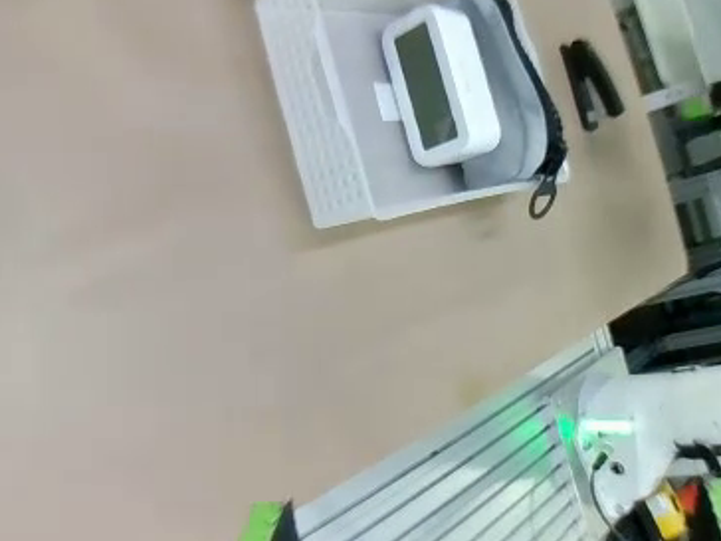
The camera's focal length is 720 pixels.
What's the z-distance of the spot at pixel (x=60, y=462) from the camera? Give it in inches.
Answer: 15.1 inches.
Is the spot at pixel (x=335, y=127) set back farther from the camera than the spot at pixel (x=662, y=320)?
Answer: No.
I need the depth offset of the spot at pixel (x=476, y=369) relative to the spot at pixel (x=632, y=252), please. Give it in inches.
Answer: -10.6 inches.
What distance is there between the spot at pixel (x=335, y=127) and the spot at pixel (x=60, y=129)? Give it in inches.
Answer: 7.5 inches.
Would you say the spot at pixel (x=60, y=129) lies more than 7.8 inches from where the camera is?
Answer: Yes.
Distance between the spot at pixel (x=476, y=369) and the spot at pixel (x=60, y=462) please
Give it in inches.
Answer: 15.2 inches.
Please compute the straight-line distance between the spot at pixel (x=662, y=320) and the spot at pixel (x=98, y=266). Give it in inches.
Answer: 92.1 inches.
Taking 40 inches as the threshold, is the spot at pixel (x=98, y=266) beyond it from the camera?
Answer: No.
